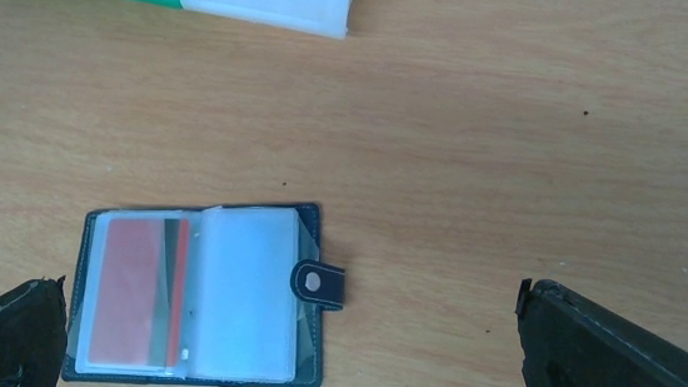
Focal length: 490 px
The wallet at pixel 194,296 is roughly 3.9 inches across.
